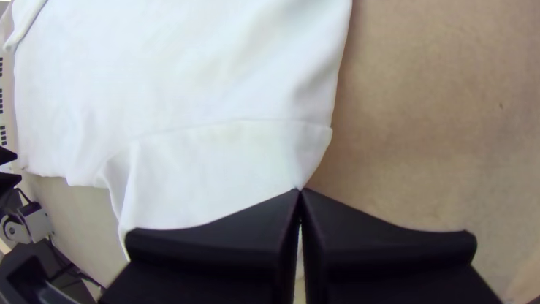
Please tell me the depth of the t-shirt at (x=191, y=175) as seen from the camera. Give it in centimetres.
Estimated at 16.1 cm.
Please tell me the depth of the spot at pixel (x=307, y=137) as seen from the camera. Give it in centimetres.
Estimated at 13.0 cm.
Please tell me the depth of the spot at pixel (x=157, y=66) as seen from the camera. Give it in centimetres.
Estimated at 15.7 cm.
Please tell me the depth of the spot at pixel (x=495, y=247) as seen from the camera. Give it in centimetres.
Estimated at 11.9 cm.
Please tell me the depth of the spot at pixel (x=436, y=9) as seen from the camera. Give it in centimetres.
Estimated at 9.6 cm.
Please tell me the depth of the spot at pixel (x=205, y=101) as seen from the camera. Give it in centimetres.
Estimated at 14.9 cm.
